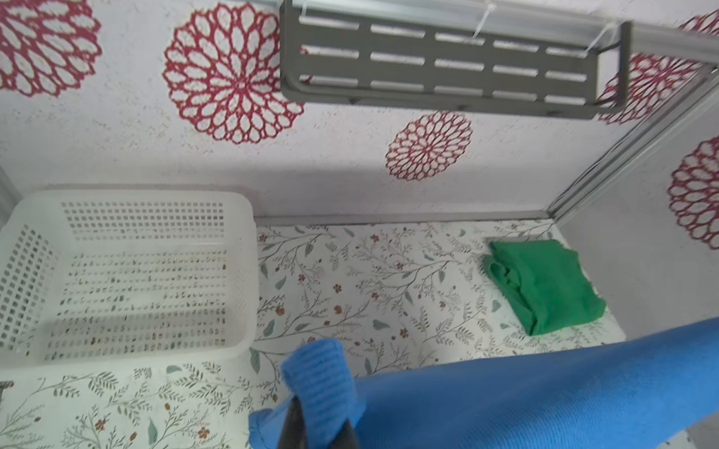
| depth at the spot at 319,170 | 65 cm |
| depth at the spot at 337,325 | 60 cm |
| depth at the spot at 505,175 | 81 cm |
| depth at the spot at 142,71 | 41 cm |
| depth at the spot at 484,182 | 82 cm |
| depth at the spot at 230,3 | 38 cm |
